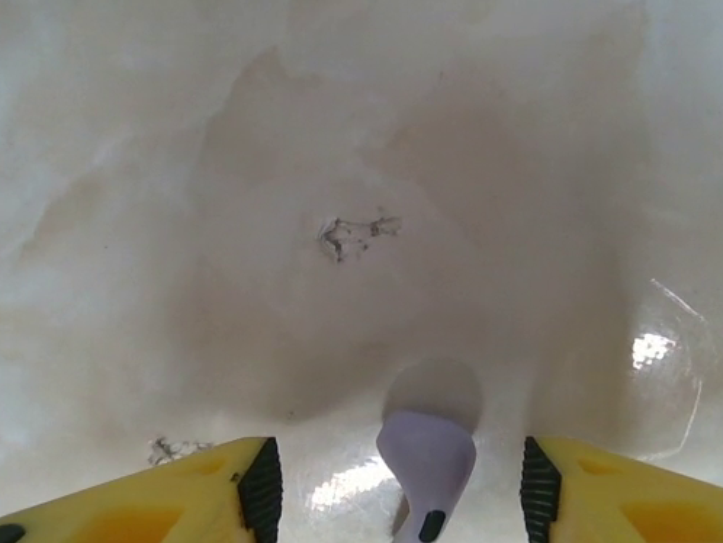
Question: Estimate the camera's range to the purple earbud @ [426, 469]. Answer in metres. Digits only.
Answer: 0.093

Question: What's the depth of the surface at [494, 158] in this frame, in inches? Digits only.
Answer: 3.4

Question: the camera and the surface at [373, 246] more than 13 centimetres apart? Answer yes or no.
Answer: no

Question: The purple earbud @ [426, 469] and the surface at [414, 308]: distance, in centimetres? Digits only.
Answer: 2.6

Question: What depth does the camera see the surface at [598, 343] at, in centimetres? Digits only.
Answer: 9.2

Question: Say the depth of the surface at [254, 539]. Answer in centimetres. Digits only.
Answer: 8.3

